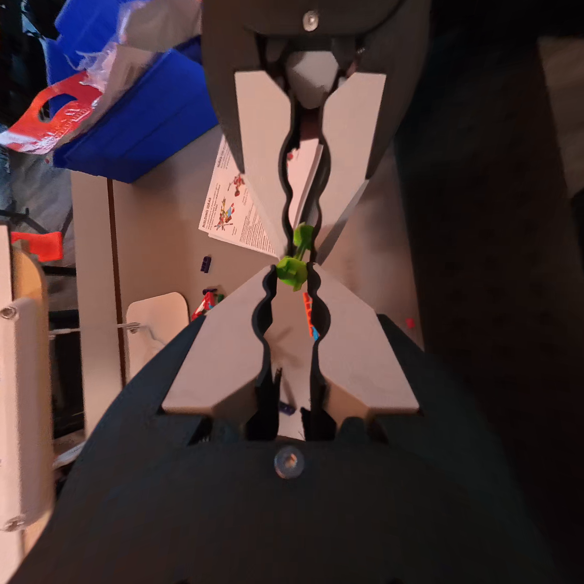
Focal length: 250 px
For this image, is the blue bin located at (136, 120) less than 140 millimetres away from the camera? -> No
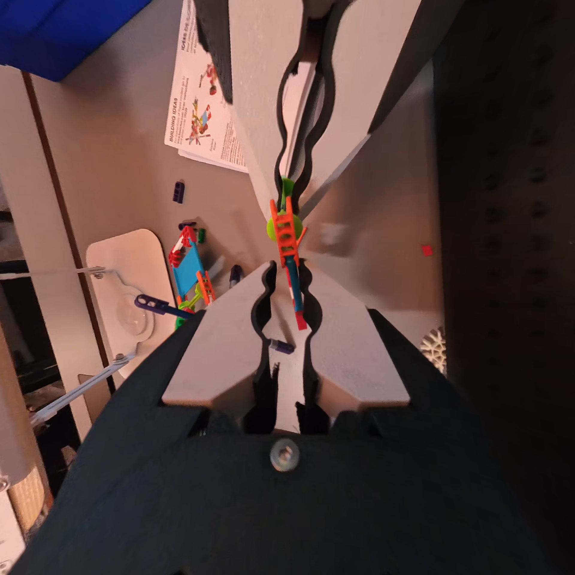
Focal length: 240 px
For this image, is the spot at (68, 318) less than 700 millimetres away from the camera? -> Yes
